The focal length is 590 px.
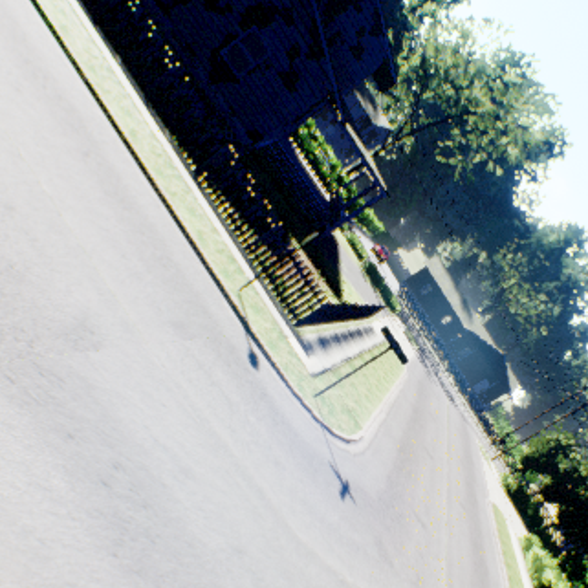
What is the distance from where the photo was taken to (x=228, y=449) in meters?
8.89

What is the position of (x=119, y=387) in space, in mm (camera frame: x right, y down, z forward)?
(-2091, 1209, 7649)

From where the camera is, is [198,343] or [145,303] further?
[198,343]

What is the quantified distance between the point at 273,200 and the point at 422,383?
15.6 m

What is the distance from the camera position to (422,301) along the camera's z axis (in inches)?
3065

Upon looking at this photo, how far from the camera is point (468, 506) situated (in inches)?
945

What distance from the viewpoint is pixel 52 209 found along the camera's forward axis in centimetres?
920

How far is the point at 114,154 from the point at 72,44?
133 inches

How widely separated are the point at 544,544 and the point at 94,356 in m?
46.1

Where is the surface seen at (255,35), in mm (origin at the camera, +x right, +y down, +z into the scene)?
(-1545, -12662, 32506)

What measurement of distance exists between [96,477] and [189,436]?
211cm

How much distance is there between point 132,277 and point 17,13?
21.4ft

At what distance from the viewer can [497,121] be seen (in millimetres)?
58830

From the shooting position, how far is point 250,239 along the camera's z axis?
669 inches

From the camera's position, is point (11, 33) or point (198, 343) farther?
point (11, 33)

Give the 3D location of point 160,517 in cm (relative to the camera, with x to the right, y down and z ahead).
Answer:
(-145, 251, 656)

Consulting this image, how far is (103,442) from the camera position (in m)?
6.68

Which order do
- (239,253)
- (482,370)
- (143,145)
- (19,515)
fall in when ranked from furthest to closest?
(482,370) > (239,253) > (143,145) > (19,515)

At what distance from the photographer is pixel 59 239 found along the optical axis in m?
8.83

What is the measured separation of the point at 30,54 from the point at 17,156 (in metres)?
4.00

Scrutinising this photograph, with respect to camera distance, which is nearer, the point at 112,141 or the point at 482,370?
the point at 112,141

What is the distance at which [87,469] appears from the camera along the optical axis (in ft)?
20.2

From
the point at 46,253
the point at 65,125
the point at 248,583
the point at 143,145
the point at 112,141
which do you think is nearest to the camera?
the point at 248,583
